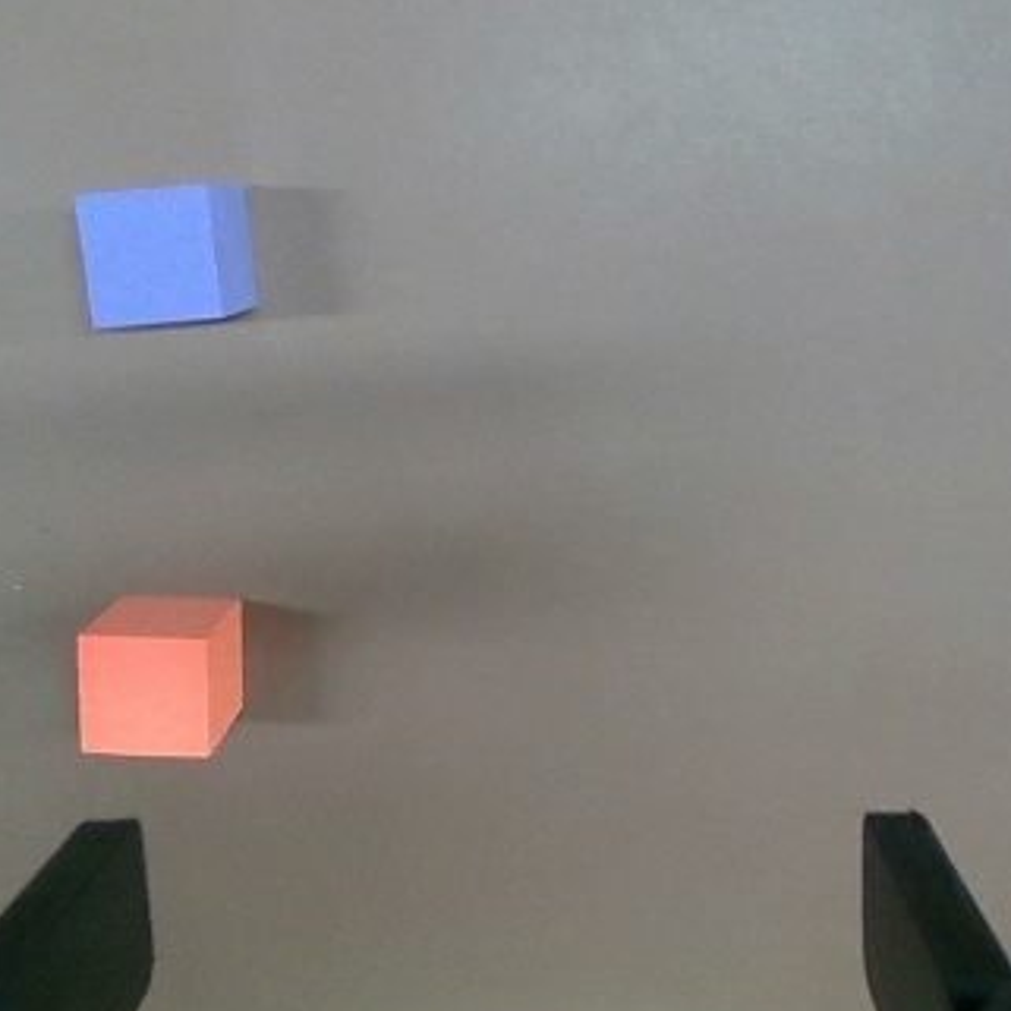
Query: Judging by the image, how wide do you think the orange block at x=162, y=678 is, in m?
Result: 0.079 metres
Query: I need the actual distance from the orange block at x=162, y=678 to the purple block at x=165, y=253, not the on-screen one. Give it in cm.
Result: 20.0 centimetres
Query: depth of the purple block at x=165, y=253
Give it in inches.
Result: 21.1 inches
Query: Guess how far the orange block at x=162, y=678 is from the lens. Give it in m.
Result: 0.573 metres
